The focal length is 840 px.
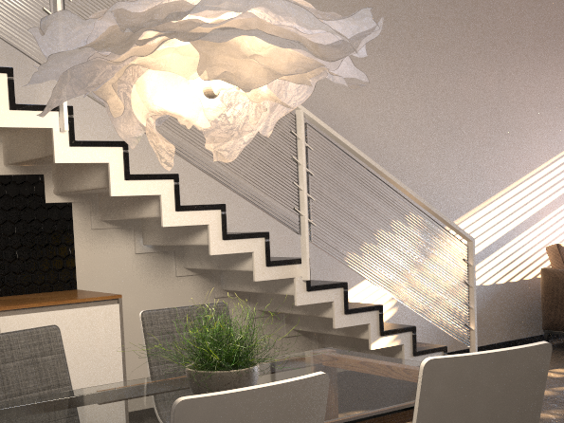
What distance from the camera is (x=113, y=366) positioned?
14.9 feet

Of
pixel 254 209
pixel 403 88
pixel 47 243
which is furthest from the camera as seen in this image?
pixel 403 88

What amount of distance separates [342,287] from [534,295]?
10.7ft

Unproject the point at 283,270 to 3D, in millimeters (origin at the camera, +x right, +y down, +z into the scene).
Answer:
(10, 348, 4918)

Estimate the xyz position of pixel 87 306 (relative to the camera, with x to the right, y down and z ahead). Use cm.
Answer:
(-105, 51, 447)

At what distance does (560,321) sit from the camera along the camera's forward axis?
7366 mm

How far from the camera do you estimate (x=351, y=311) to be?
522 centimetres

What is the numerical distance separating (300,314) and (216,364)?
9.68 feet

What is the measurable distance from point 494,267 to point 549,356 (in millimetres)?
5291

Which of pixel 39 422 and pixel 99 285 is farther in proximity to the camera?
pixel 99 285

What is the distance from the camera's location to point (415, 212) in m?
5.52

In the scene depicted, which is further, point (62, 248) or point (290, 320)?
point (290, 320)

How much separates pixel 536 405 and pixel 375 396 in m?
0.49

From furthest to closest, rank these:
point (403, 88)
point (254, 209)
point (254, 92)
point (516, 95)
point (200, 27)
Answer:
point (516, 95) → point (403, 88) → point (254, 209) → point (254, 92) → point (200, 27)

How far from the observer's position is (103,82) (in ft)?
9.10

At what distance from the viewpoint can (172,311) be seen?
3528mm

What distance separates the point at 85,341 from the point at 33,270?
703 millimetres

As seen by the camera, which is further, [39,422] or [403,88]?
[403,88]

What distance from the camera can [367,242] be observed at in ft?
17.3

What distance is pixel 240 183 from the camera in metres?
4.68

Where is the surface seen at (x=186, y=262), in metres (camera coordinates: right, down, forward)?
(-0.63, 0.33, 5.48)

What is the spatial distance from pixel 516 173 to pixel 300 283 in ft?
11.2

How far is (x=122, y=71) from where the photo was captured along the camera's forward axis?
2.40 meters
